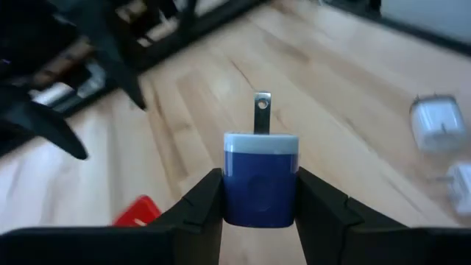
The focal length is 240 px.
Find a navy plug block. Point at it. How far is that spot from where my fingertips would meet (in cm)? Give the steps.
Where the fingertips would meet: at (259, 176), depth ≈ 11.0 cm
Navy plug block: at (260, 180), depth ≈ 8.1 cm
Ahead = object depth - fingertip depth = 8.1 - 11.0 = -2.9 cm
Right of the fingertips ≈ -0.2 cm
Down from the fingertips ≈ -0.3 cm
Straight-line distance = √(ahead² + right² + down²) = √((-2.9)² + (-0.2)² + (-0.3)²) = 2.9 cm
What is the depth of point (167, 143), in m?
0.305
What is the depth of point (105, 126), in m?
0.380
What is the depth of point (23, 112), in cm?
16.1
